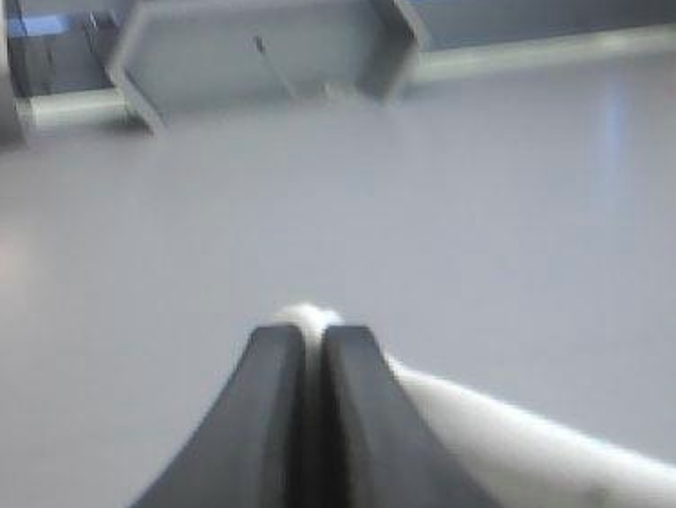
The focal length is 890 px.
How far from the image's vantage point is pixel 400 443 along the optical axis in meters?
0.089

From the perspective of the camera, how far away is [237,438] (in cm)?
8.9

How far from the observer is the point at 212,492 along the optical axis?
8.0cm

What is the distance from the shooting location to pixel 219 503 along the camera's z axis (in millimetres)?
78
